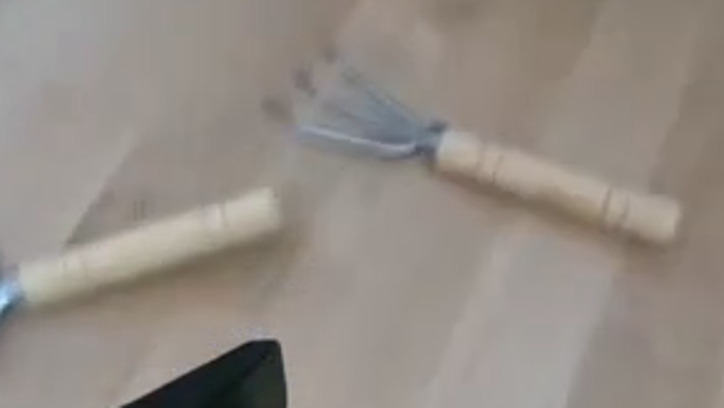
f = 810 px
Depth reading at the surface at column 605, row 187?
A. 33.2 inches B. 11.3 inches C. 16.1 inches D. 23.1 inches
B.
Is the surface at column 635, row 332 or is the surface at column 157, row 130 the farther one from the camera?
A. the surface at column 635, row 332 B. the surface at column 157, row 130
B.
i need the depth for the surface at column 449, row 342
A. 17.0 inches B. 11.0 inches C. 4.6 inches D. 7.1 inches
B.
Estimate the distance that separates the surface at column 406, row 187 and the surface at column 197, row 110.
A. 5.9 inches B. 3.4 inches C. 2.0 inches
B.
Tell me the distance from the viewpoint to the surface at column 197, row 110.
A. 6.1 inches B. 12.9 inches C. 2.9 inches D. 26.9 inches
B.
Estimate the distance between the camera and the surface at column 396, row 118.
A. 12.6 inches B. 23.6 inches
A.
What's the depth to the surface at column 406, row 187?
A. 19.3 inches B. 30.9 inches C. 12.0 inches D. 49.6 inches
C.
